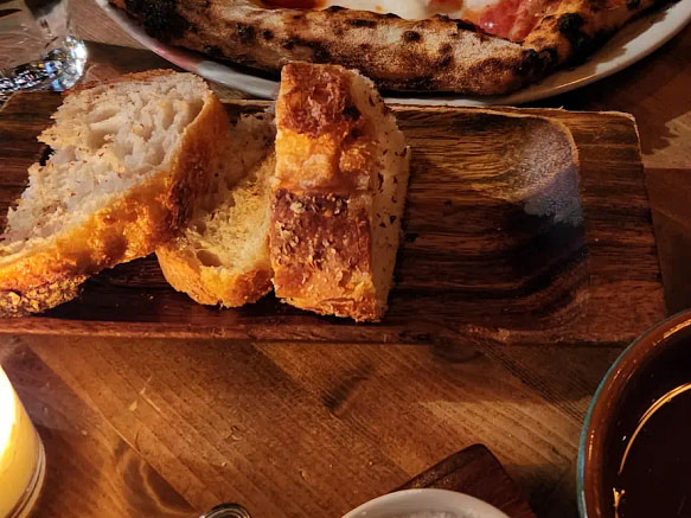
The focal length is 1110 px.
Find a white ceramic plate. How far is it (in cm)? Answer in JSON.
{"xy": [554, 87], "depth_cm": 44.7}
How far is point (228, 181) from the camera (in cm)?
40.6
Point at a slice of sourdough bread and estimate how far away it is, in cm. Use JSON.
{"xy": [334, 191], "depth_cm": 37.1}
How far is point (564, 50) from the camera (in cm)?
45.3
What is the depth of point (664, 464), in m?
0.320
